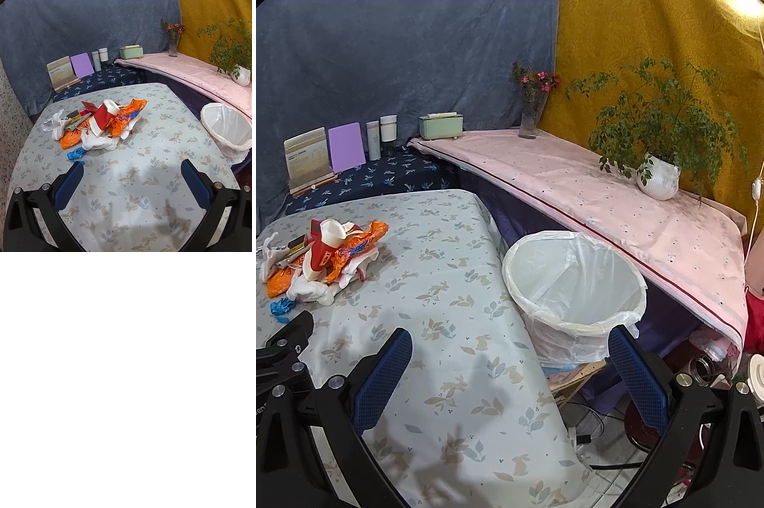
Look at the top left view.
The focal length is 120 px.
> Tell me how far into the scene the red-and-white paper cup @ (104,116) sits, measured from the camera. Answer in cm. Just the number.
30.1
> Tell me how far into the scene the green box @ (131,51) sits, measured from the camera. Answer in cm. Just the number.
88.8
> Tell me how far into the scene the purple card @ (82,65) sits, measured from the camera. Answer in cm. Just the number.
89.8
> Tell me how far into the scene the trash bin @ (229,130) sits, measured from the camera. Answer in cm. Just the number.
39.2
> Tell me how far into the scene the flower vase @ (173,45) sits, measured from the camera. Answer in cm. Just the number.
95.7
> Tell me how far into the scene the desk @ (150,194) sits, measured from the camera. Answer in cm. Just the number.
21.0
